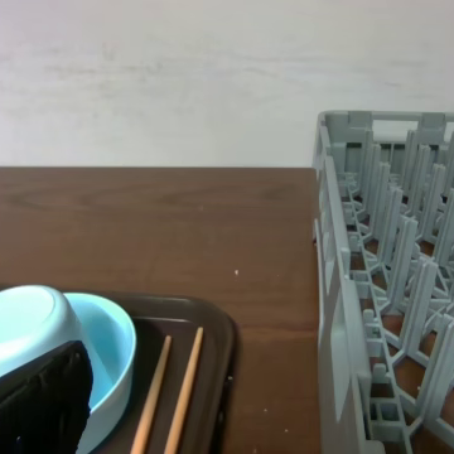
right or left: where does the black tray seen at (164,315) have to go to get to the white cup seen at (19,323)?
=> left
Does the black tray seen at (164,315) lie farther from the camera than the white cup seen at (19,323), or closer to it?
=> farther
